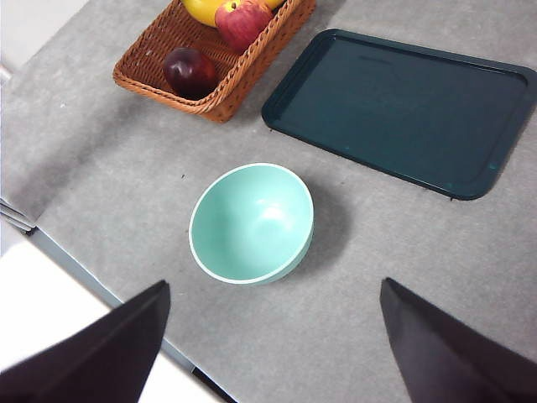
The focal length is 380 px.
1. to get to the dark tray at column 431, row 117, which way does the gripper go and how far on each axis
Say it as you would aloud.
sixteen centimetres right, one centimetre up and twenty-nine centimetres forward
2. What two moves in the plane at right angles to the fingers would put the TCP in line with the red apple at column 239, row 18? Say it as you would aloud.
four centimetres left and eleven centimetres up
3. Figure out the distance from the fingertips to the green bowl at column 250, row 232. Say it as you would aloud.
twenty-seven centimetres
